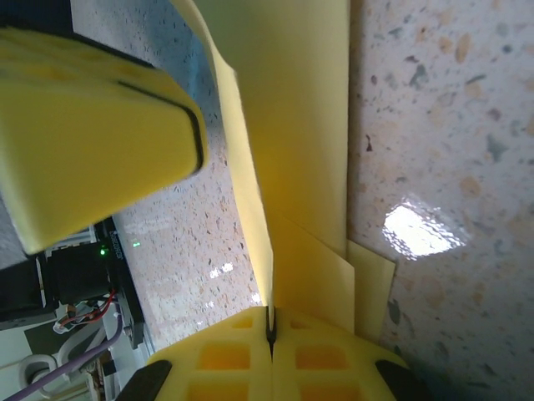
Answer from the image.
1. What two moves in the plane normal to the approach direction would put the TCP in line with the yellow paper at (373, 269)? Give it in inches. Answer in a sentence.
The planar move that aligns the end effector with the yellow paper at (373, 269) is 0.8 in right and 1.1 in up.
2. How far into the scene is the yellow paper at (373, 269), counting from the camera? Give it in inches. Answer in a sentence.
The yellow paper at (373, 269) lies at roughly 2.7 in from the camera.
